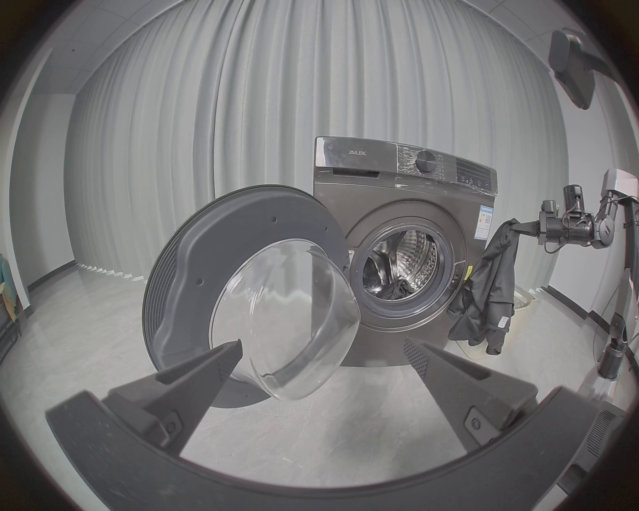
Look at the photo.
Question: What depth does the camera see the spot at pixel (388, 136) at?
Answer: 81 centimeters, roughly.

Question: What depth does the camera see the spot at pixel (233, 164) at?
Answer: 88 centimeters, roughly.

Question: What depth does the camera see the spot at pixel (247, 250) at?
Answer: 22 centimeters, roughly.

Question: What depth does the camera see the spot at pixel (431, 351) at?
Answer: 7 centimeters, roughly.

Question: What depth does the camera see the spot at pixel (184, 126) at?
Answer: 76 centimeters, roughly.

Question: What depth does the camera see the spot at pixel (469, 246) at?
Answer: 46 centimeters, roughly.

